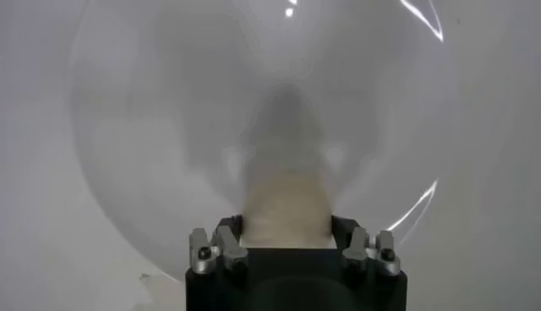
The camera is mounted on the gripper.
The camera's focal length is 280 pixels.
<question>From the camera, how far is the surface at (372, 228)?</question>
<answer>Maybe 264 mm.</answer>
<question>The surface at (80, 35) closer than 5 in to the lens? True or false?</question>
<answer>False.</answer>
